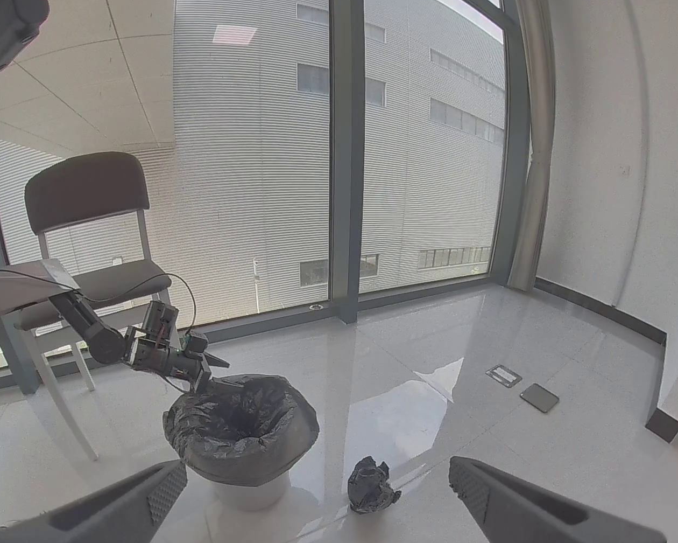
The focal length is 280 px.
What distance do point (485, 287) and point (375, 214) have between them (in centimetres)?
113.2

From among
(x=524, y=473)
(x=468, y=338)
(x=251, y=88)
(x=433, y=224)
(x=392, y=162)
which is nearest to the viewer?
(x=524, y=473)

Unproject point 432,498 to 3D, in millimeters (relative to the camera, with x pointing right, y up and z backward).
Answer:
(232, -508, -496)

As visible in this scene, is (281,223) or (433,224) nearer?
(281,223)

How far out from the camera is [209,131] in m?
1.000

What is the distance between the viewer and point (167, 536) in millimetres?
344

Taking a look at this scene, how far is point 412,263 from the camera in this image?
1697 millimetres

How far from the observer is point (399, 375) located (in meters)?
0.958

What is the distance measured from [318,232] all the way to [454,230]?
1001mm

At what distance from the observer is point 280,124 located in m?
1.134

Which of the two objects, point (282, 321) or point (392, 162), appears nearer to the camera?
point (282, 321)

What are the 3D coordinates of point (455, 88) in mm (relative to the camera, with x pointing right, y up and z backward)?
(713, 1133, -1534)

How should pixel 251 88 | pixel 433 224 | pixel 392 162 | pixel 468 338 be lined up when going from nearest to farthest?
pixel 251 88, pixel 468 338, pixel 392 162, pixel 433 224

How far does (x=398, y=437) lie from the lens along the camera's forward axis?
0.680 meters

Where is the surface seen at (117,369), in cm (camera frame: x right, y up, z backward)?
(-90.1, -36.3, -87.4)

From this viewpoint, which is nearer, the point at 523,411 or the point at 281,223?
the point at 523,411

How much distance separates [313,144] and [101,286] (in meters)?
1.021

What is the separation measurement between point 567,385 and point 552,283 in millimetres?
1342

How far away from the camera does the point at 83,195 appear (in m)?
0.648

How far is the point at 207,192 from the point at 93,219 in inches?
17.92

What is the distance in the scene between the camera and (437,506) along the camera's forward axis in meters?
0.473

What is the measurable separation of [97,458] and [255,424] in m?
0.522

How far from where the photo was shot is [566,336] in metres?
1.281
